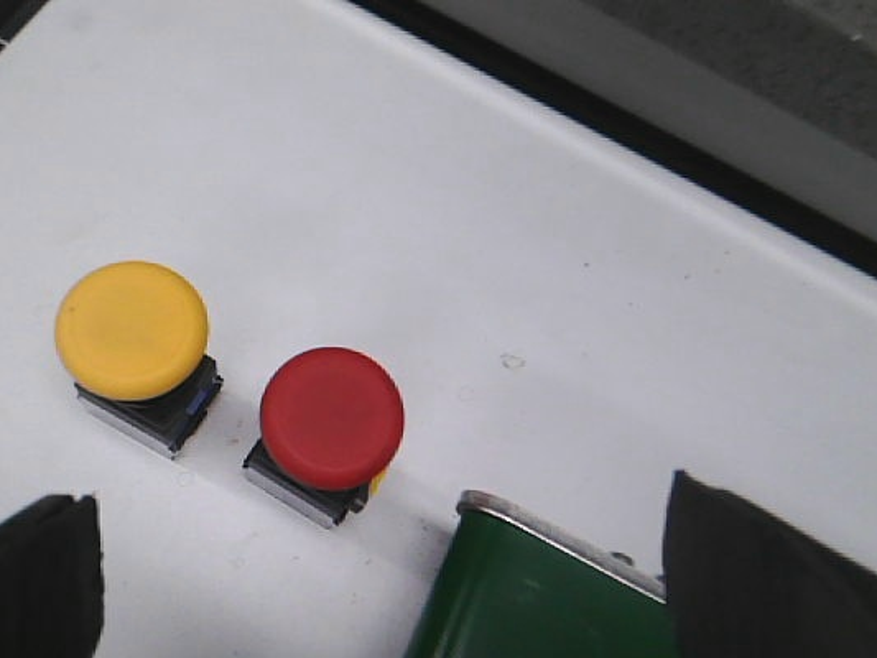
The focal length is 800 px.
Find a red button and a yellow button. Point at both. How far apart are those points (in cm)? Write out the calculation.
Red button: at (333, 407), depth ≈ 21.0 cm
Yellow button: at (130, 319), depth ≈ 20.9 cm
Offset in the image plane ≈ 5.7 cm
Depth offset = 21.0 - 20.9 = 0.1 cm
Total distance = √(offset in the image plane² + depth offset²) = √(5.7² + 0.1²) = 5.7 cm
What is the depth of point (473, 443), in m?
0.290
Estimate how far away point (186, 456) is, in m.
0.272
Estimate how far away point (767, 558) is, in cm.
8.3
